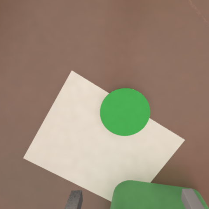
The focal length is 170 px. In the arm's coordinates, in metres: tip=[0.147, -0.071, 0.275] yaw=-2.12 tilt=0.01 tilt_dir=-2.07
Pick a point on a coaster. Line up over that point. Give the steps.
Coaster: at (124, 112)
Where the gripper would land: (122, 114)
Error right in the image: about 0.003 m
Error up in the image: about 0.004 m
Image right, in the arm's axes = (cos(yaw), sin(yaw)) = (cos(-2.12), sin(-2.12)) = (-0.522, -0.853)
Image up, in the arm's axes = (-sin(yaw), cos(yaw)) = (0.853, -0.522)
Move = error right * image right + error up * image up = 0.003 * (-0.522, -0.853) + 0.004 * (0.853, -0.522) = (0.002, -0.005) m
New position = tip + move = (0.147, -0.071) + (0.002, -0.005) = (0.149, -0.076) m
Distance to move = sqrt(0.002^2 + (-0.005)^2) = 0.005 m
Already lined up (within 0.02 m)? 0.005 < 0.02, so yes
